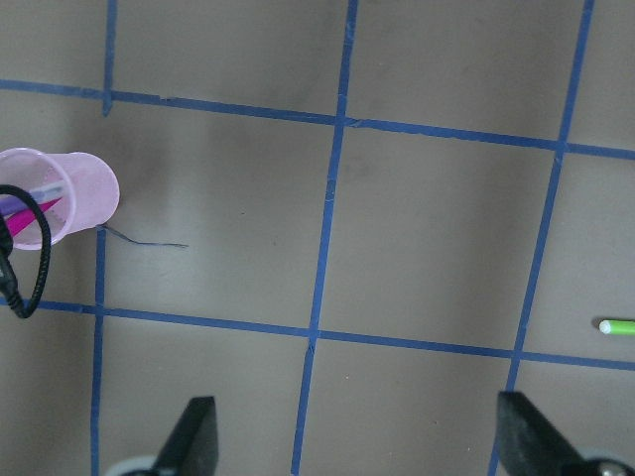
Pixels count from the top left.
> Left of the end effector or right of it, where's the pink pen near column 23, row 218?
left
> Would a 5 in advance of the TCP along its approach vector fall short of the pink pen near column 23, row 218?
yes
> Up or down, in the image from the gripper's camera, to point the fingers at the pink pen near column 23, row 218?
up
